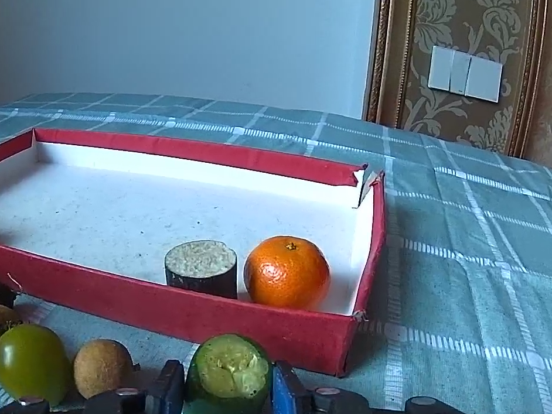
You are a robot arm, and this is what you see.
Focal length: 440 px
**How wide is the dark cut chunk at pixel (200, 267) where the fingers would close on it?
(1) 3 centimetres (2) 2 centimetres**
1

**Distance of the green tomato from the lens?
(1) 15 centimetres (2) 9 centimetres**
1

**From where the camera stands, is the dark cut chunk at pixel (200, 267) or the checked tablecloth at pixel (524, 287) closer?
(1) the checked tablecloth (2) the dark cut chunk**
2

**In this picture, how far from the camera is the orange?
(1) 10 centimetres (2) 43 centimetres (3) 20 centimetres**
3

**Tell me which of the brown longan and the green cucumber chunk at pixel (228, 385) sits nearer to the lens.
(1) the green cucumber chunk (2) the brown longan**
1

**So how far away from us is the red box in this picture?
(1) 19 centimetres (2) 37 centimetres**
1

